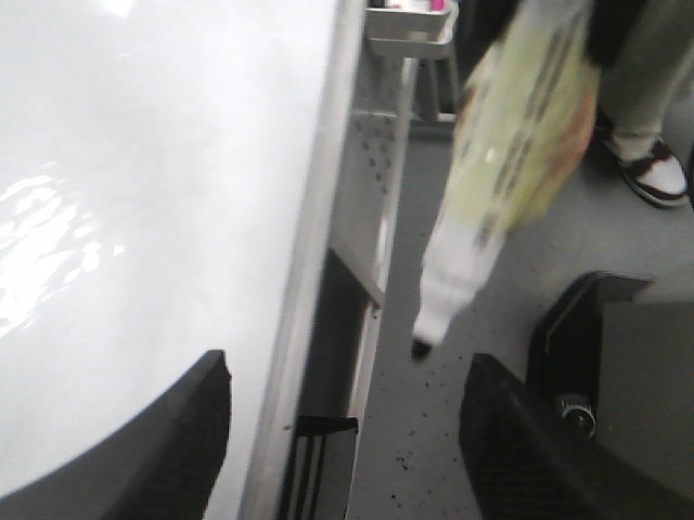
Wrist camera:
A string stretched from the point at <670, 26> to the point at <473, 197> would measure 33.7 in.
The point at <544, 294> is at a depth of 42.4 in.
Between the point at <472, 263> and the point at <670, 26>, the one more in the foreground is the point at <472, 263>.
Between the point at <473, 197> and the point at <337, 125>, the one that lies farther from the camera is the point at <337, 125>.
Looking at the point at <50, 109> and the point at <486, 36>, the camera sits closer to the point at <486, 36>.
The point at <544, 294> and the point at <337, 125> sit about 34.8 in from each other.
